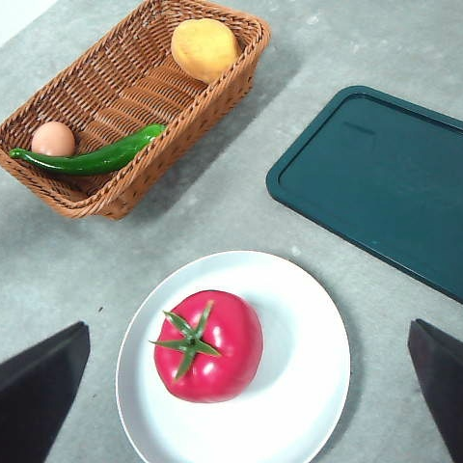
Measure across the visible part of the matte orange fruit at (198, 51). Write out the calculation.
Physical size ≈ 6.7 cm
Endpoints: (180, 68), (226, 26)
Apparent size = √((226 - 180)² + (68 - 26)²) = 62 px
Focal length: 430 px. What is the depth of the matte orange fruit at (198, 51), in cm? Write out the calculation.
Depth = focal length · physical size / apparent size = 430 · 6.7 / 62 = 46.5 cm
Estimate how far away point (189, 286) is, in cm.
38.5
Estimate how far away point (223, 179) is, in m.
0.452
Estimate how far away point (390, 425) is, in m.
0.307
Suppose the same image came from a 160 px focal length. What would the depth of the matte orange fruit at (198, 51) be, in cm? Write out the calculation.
Depth = focal length · physical size / apparent size = 160 · 6.7 / 62 = 17.3 cm
